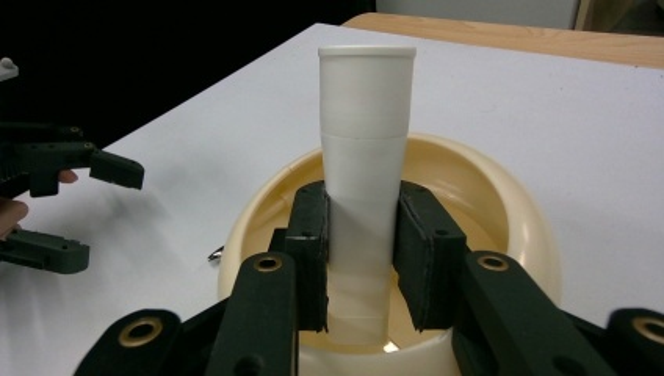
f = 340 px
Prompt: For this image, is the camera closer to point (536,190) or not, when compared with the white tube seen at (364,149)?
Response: No

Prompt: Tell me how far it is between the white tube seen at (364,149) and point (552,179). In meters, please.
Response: Just about 0.187 meters.

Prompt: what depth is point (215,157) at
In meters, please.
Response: Roughly 0.334 meters from the viewpoint.

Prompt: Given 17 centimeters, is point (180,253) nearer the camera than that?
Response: No

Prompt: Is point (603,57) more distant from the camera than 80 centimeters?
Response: No

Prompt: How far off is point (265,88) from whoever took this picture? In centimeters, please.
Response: Looks like 41.4 centimeters.

